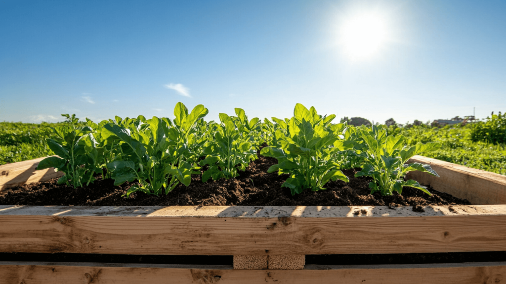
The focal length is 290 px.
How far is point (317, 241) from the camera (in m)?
0.730
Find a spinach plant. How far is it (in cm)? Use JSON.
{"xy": [154, 150], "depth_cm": 83.7}
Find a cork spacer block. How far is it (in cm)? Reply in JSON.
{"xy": [250, 262], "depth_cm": 74.3}
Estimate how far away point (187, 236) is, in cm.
73.1
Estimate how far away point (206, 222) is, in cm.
72.3
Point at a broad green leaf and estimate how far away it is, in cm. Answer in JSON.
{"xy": [420, 168], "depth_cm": 87.3}
